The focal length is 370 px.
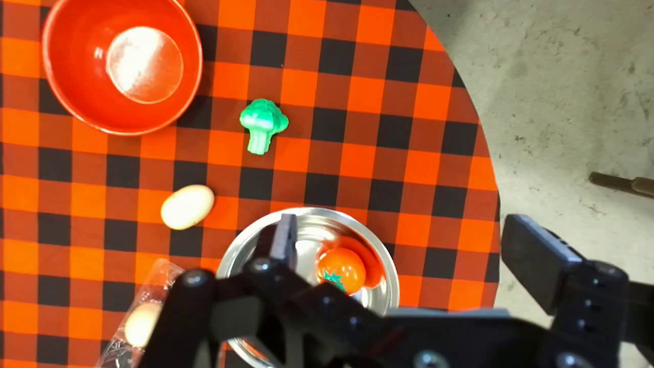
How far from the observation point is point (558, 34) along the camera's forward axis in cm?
115.2

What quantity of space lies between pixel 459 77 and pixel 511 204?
3.073 feet

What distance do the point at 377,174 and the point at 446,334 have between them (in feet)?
1.239

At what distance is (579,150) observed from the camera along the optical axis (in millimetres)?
1211

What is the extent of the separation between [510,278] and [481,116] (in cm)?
56.8

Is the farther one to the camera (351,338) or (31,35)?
(31,35)

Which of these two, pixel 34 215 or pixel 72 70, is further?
pixel 34 215

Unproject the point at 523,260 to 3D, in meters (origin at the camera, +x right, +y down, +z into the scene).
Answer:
(0.076, 0.029, 0.145)

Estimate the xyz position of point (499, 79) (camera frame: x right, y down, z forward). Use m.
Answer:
(0.539, -0.331, 1.174)

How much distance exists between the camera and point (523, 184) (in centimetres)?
123.2

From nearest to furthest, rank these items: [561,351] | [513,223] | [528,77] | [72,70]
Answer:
[561,351] → [513,223] → [72,70] → [528,77]

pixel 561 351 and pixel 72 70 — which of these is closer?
pixel 561 351

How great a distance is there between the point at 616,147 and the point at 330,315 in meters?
1.469

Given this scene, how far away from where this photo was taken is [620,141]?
1.210 metres

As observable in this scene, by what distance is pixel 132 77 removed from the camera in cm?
43.9

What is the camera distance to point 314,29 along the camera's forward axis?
1.441ft

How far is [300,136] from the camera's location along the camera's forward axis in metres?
0.454

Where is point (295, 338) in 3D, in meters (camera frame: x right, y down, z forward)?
(-0.008, 0.040, 0.097)

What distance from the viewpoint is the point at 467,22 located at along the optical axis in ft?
3.765

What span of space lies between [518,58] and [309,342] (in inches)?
51.03

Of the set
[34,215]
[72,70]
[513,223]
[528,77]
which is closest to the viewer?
[513,223]

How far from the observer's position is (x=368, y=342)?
8.0 centimetres

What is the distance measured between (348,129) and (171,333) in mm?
387
